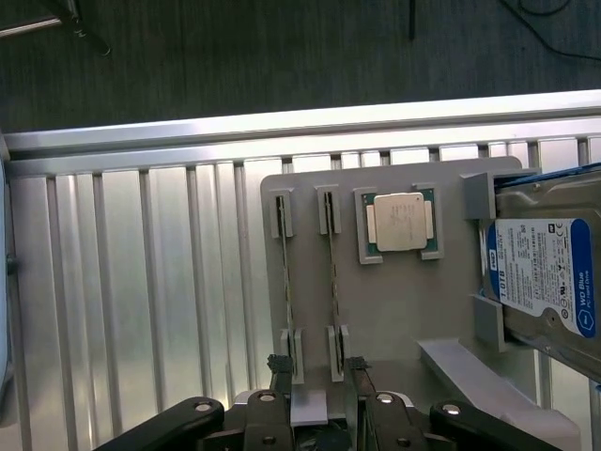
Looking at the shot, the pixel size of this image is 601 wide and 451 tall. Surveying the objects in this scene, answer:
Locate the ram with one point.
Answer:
[335, 282]

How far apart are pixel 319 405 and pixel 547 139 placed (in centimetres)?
27.9

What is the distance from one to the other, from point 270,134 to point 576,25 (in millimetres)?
1336

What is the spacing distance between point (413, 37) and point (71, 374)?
1.22m

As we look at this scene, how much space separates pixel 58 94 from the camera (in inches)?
44.91

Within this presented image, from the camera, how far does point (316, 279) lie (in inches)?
11.59

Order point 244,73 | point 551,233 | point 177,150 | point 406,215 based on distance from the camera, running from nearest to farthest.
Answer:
point 551,233, point 406,215, point 177,150, point 244,73

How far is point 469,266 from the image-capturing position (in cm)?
29.2

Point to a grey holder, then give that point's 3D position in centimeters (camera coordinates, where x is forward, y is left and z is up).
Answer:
(394, 315), at (29.4, -7.6, -6.8)

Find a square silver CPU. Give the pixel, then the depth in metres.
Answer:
[400, 223], 0.279 metres

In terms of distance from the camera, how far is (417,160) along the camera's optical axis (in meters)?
0.30

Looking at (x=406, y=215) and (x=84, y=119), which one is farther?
(x=84, y=119)

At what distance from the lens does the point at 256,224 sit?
0.990 feet

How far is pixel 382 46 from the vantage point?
44.69 inches

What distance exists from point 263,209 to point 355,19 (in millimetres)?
1072

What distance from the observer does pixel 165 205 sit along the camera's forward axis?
0.30 meters

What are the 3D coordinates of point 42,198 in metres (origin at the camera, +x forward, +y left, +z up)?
(0.307, 0.216, 0.026)

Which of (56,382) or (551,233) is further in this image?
(56,382)

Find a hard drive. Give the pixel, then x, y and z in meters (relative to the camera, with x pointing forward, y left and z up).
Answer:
(543, 282), at (0.210, -0.140, -0.030)

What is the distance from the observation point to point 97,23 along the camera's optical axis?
114.2 cm

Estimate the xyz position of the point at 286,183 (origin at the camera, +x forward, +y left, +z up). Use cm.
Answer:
(29.6, 1.0, 3.7)
